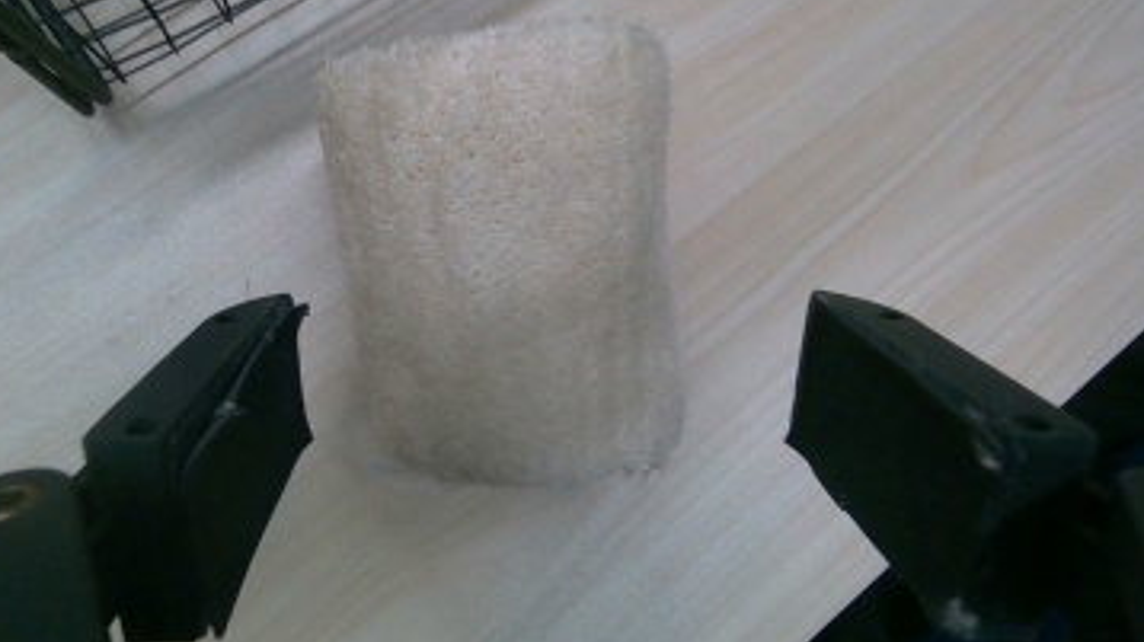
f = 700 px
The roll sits 0.11 m from the camera.
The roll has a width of 0.05 m.
